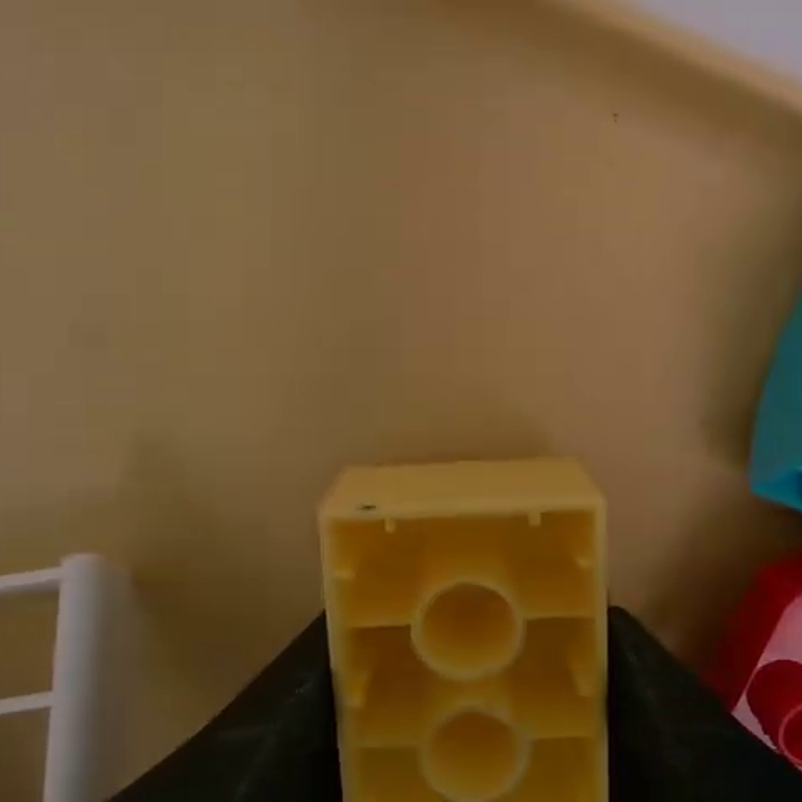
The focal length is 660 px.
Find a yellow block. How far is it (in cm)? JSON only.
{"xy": [468, 488], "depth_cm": 8.0}
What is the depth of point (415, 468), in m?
0.094
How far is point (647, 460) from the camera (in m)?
0.096
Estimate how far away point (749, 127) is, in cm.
8.8
